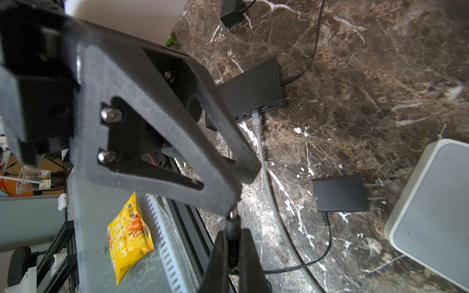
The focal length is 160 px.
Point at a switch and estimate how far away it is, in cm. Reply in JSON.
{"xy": [253, 86], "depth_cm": 25.2}
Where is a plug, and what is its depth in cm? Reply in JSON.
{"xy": [232, 221], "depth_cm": 8.5}
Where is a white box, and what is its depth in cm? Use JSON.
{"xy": [429, 207], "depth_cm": 14.4}
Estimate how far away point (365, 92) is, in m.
0.20
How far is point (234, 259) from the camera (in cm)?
8.2
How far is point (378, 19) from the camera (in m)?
0.20
